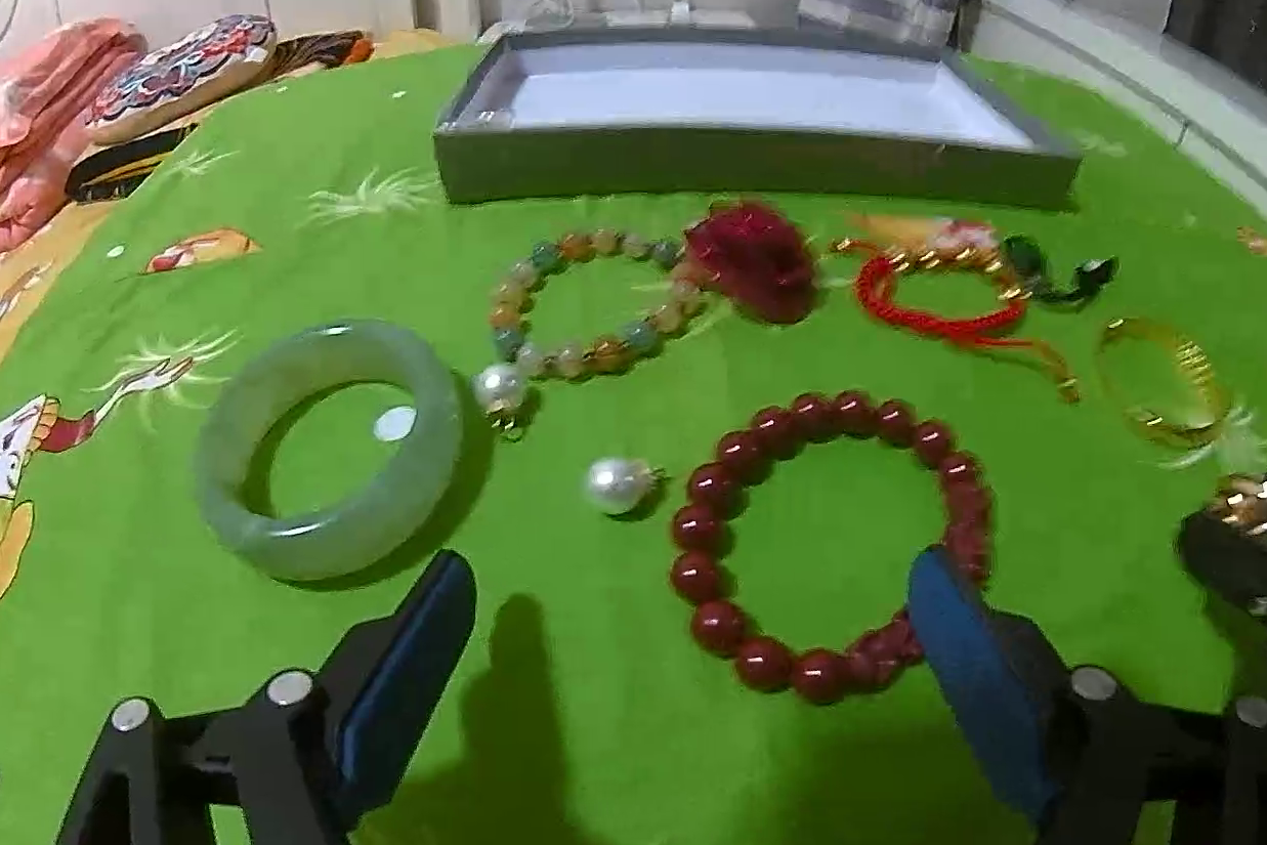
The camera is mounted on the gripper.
The pearl at x=620, y=483 sits 14 cm from the camera.
